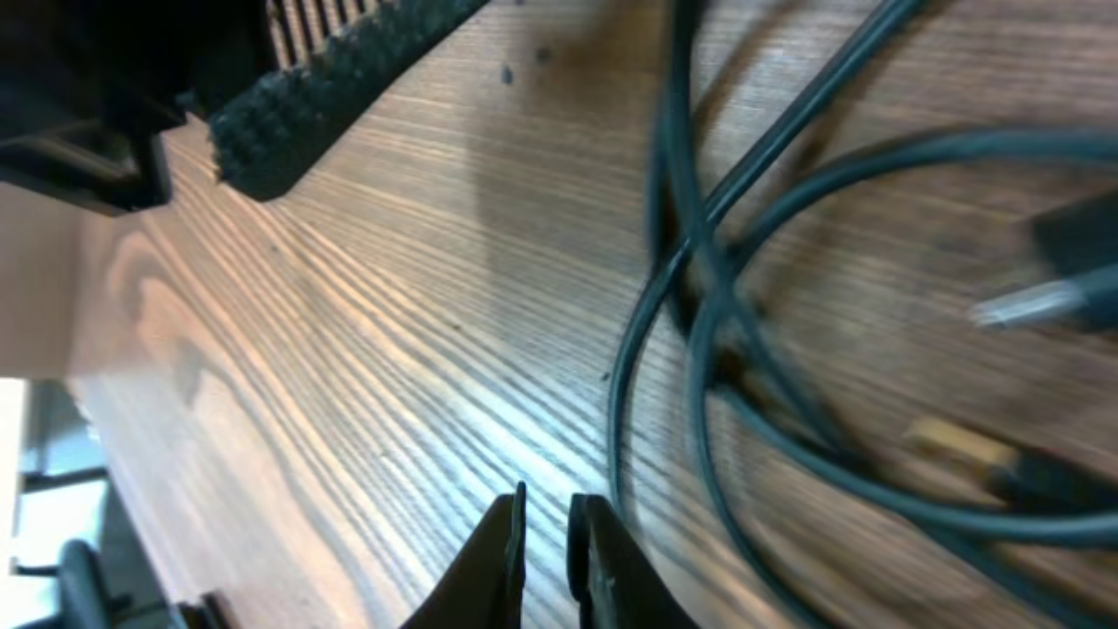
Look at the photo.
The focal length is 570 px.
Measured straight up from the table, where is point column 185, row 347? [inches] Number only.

0.0

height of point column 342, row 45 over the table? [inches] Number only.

2.3

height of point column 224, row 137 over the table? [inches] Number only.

3.0

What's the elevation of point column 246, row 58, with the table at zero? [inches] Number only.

2.8

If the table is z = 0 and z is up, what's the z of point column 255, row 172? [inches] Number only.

2.8

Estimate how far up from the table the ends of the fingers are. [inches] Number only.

2.1

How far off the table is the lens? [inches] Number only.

4.9

